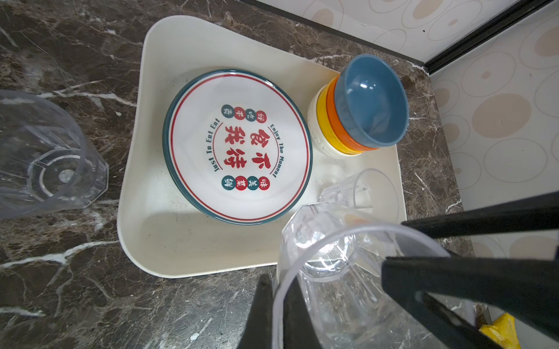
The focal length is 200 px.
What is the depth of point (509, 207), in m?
0.090
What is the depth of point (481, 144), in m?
0.541
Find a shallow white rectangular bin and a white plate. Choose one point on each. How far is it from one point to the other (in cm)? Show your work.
Shallow white rectangular bin: pixel (175, 242), depth ≈ 23.3 cm
White plate: pixel (237, 150), depth ≈ 27.0 cm
Offset in the image plane ≈ 12.5 cm
Depth offset = 27.0 − 23.3 = 3.7 cm
Distance = √(offset in the image plane² + depth offset²) = √(12.5² + 3.7²) = 13.0 cm
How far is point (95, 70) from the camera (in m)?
0.239
